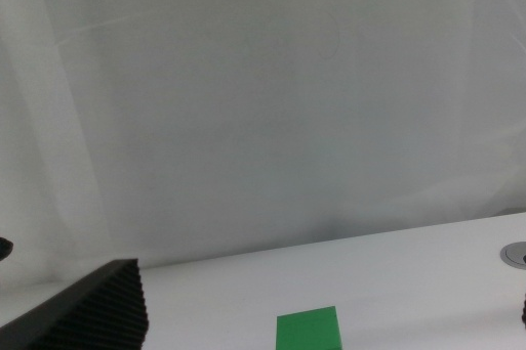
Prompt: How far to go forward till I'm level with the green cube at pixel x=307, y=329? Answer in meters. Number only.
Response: 0.213

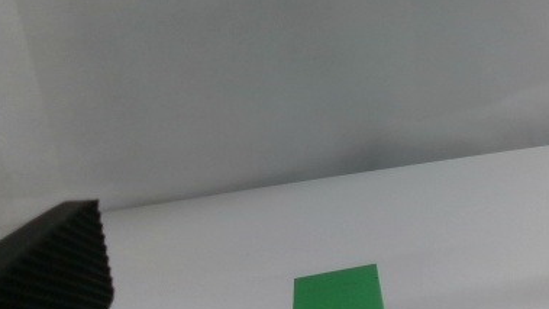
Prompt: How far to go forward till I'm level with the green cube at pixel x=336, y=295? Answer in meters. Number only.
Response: 0.207

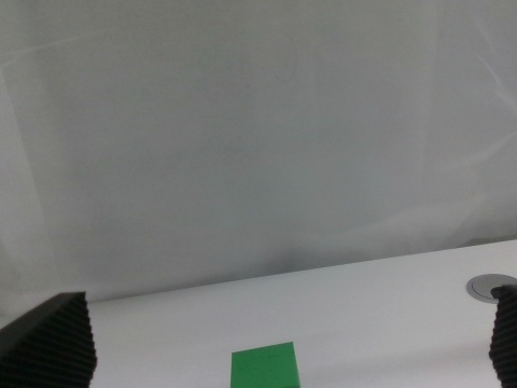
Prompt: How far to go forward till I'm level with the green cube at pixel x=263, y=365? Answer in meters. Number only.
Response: 0.214

